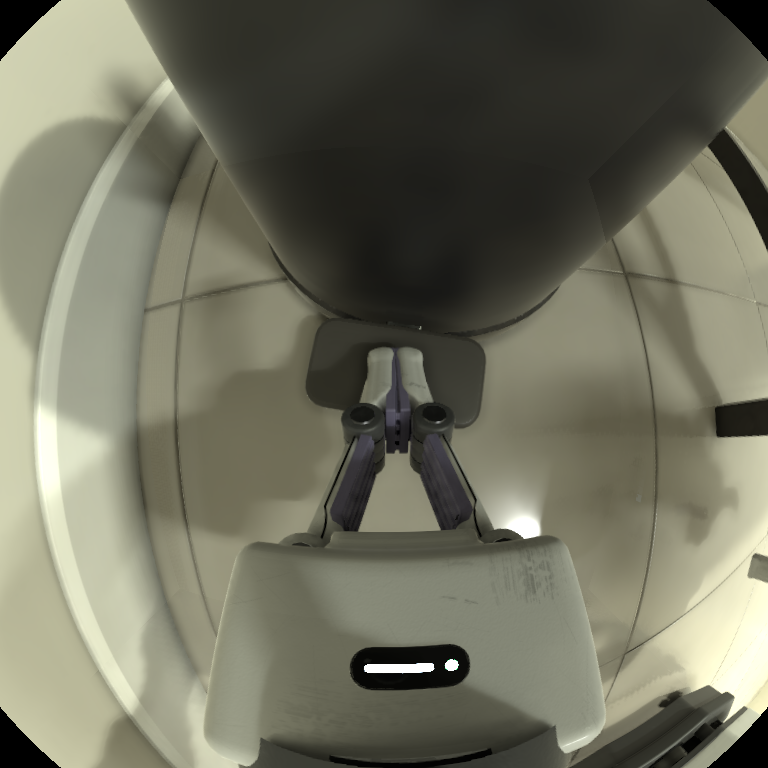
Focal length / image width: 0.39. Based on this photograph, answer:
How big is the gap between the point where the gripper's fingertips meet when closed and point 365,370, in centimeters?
2.6

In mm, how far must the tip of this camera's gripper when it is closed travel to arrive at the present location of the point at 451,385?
35

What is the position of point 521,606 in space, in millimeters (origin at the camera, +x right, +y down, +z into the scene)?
(24, 39, 40)

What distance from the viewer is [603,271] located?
21.2cm

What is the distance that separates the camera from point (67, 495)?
111mm

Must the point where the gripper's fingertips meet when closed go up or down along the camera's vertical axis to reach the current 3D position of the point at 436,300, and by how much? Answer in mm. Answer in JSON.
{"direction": "up", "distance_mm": 38}

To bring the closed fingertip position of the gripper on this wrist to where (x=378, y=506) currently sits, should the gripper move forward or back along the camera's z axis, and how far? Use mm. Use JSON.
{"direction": "forward", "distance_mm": 52}

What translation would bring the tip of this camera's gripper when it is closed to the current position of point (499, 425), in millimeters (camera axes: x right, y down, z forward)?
(73, 27, 58)

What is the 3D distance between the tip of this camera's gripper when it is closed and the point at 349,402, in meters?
0.030

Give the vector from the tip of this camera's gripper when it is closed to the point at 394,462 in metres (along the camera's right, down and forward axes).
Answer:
(0.002, 0.050, 0.056)

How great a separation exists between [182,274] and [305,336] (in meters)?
0.141

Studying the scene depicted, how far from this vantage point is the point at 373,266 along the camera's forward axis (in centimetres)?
10.9

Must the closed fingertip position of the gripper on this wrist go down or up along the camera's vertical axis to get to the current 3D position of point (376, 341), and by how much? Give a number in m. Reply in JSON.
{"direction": "up", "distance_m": 0.023}

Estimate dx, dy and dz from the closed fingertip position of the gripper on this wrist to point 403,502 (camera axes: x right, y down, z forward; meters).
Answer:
(0.008, 0.077, 0.052)

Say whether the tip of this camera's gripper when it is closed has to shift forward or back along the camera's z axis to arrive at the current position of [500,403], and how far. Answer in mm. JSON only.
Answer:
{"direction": "forward", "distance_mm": 60}

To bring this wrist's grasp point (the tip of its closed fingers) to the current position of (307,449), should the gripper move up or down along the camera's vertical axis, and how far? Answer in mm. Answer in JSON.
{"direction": "down", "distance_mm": 43}

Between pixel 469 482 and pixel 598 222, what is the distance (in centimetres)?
9.4

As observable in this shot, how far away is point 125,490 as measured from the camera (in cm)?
17.1

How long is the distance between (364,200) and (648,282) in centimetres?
30.7

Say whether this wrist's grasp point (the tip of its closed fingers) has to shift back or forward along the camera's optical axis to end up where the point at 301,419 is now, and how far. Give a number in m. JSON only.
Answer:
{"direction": "forward", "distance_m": 0.061}
